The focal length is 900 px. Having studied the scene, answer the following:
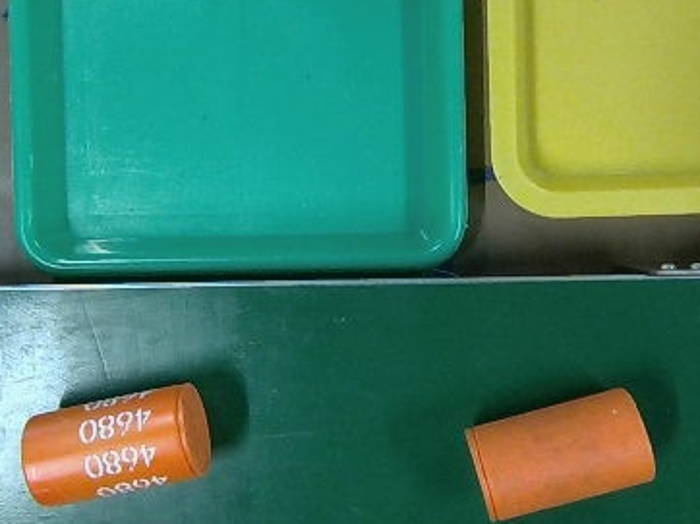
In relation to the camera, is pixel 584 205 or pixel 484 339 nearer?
pixel 484 339

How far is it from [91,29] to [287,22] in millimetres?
113

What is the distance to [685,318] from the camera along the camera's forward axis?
1.477ft

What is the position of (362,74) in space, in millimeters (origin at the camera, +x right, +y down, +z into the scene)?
(7, -108, 515)

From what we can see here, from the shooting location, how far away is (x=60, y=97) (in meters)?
0.52

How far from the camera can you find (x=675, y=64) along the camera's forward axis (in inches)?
19.97

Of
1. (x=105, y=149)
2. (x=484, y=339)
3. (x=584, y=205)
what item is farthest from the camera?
(x=105, y=149)

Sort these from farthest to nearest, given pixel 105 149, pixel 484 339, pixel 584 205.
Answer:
pixel 105 149 > pixel 584 205 > pixel 484 339

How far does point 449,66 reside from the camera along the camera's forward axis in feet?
1.62

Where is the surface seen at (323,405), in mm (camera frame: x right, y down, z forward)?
(-13, 73, 461)

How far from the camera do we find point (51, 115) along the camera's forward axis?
0.52 m

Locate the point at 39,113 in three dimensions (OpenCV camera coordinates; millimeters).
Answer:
(-175, -84, 509)

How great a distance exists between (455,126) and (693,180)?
139 mm

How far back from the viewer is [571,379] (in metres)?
0.46

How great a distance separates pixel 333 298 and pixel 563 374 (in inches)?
4.82

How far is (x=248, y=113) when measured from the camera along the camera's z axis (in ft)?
1.70

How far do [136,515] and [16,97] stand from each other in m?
0.24

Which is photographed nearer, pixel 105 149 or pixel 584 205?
pixel 584 205

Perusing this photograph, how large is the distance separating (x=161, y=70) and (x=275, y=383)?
19.6cm

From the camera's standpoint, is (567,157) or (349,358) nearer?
(349,358)

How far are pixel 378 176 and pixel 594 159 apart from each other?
0.12m

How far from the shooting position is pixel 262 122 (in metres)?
0.52

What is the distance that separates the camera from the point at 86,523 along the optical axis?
470mm
